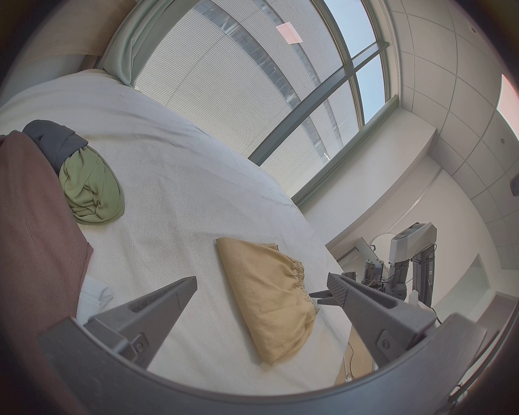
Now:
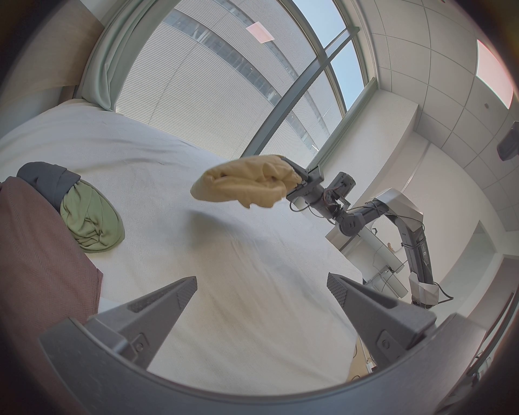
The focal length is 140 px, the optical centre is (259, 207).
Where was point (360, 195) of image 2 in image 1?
[364, 210]
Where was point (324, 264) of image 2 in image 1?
[322, 271]
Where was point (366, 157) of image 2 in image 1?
[376, 174]
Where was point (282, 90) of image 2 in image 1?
[302, 94]
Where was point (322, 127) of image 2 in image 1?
[336, 137]
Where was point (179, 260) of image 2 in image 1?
[178, 247]
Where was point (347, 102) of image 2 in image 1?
[366, 115]
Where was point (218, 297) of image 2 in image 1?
[214, 292]
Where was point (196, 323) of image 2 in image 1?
[187, 318]
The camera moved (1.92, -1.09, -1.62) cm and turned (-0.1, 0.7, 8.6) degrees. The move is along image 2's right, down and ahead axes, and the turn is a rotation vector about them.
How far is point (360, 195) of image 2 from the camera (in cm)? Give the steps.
Match in image 1: (364, 210)
Lens distortion: too large to triangulate
Estimated depth ≈ 169.2 cm
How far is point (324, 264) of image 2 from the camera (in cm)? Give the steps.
Match in image 1: (322, 271)
Lens distortion: too large to triangulate
Estimated depth ≈ 62.1 cm
